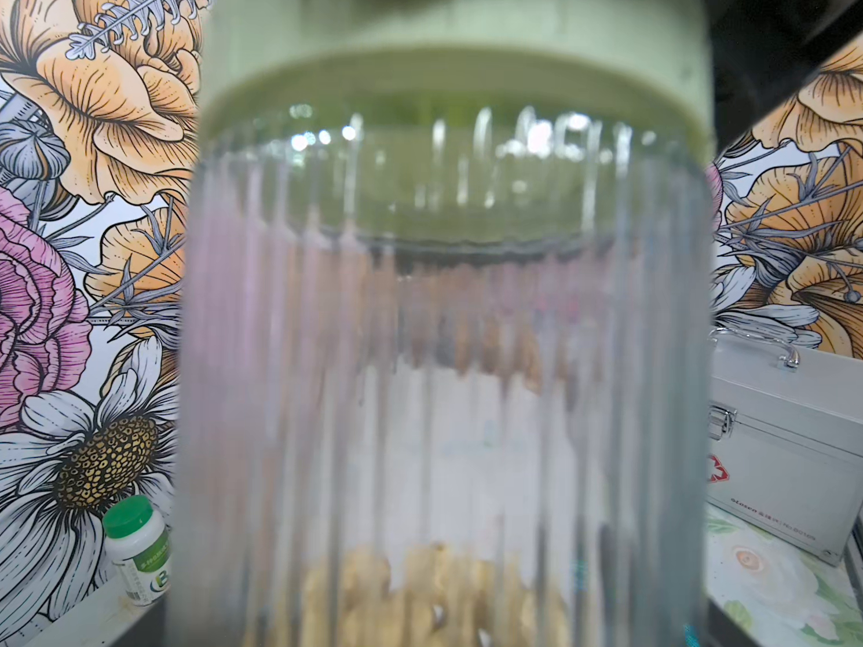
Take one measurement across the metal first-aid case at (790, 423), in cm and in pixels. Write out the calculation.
Real span ≈ 20.9 cm
Edges: (764, 527), (809, 349)
Span in pixels = √((809 - 764)² + (527 - 349)²) = 184 px
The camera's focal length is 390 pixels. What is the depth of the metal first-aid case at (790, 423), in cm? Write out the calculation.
Distance = focal length · real span / span in pixels = 390 · 20.9 / 184 = 44.3 cm
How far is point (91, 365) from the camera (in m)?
0.425
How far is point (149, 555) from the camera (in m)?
0.407
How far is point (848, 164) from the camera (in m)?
0.473
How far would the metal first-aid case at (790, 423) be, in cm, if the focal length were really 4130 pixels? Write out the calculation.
Distance = focal length · real span / span in pixels = 4130 · 20.9 / 184 = 469.1 cm
